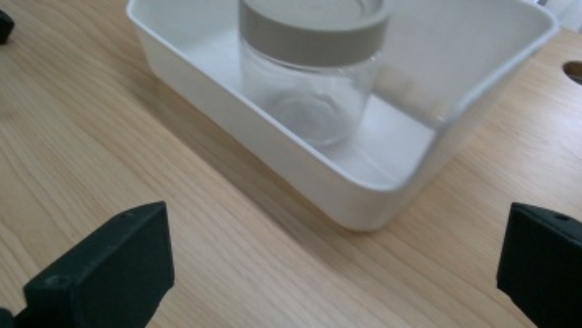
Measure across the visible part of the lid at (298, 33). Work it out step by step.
Real size ≈ 6.9 cm
Edges: (242, 33), (383, 33)
Apparent size = 383 − 242 = 141 px
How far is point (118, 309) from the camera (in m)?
0.07
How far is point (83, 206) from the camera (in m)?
0.20
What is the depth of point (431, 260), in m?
0.19
